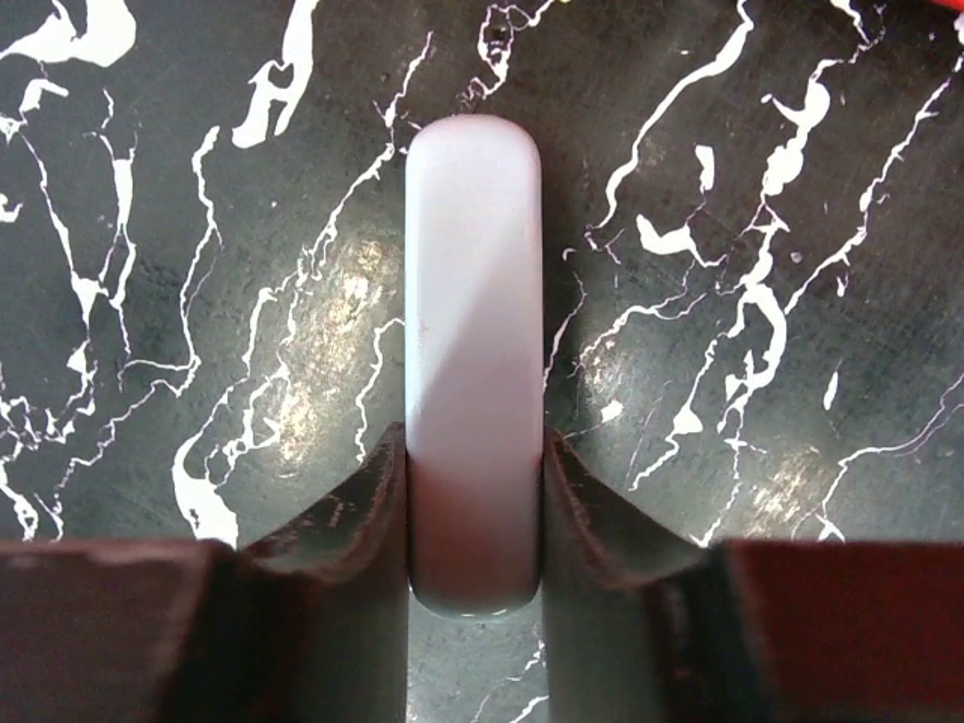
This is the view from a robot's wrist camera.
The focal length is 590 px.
how big is the pale bar lengthwise
In cm, please.

around 9.9 cm

What's the pale bar's width, in cm?

Just about 2.7 cm.

Work out whether the bench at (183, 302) or the pale bar is the more distant one.

The bench is the more distant one.

